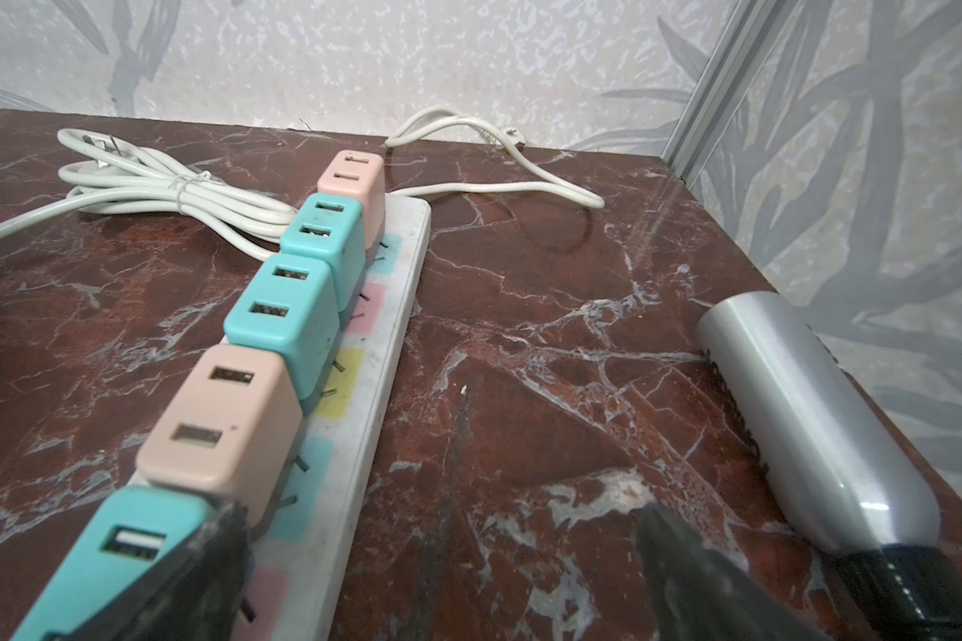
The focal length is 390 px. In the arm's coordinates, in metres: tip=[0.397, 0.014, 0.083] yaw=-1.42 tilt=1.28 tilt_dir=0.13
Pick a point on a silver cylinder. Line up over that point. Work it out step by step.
Silver cylinder: pixel (856, 500)
Going straight down, the gripper lands at: (416, 598)
Offset right in the picture: about 0.167 m
Offset up in the picture: about 0.023 m
Picture right, in the arm's axes = (cos(yaw), sin(yaw)) = (cos(-1.42), sin(-1.42)) = (0.150, -0.989)
Picture up, in the arm's axes = (-sin(yaw), cos(yaw)) = (0.989, 0.150)
Move = offset right * picture right + offset up * picture up = 0.167 * (0.150, -0.989) + 0.023 * (0.989, 0.150) = (0.048, -0.162) m
New position = tip + move = (0.397, 0.014) + (0.048, -0.162) = (0.445, -0.148) m
Distance to move = sqrt(0.048^2 + (-0.162)^2) = 0.169 m
Lined up already (within 0.02 m)? 0.169 >= 0.02, so no
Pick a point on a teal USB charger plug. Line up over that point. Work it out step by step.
Teal USB charger plug: pixel (143, 519)
Going straight down, the gripper lands at: (416, 598)
Offset right in the picture: about -0.066 m
Offset up in the picture: about -0.001 m
Picture right, in the arm's axes = (cos(yaw), sin(yaw)) = (cos(-1.42), sin(-1.42)) = (0.150, -0.989)
Picture up, in the arm's axes = (-sin(yaw), cos(yaw)) = (0.989, 0.150)
Move = offset right * picture right + offset up * picture up = -0.066 * (0.150, -0.989) + (-0.001) * (0.989, 0.150) = (-0.011, 0.065) m
New position = tip + move = (0.397, 0.014) + (-0.011, 0.065) = (0.386, 0.079) m
Distance to move = sqrt((-0.011)^2 + 0.065^2) = 0.066 m
Lined up already (within 0.02 m)? 0.066 >= 0.02, so no
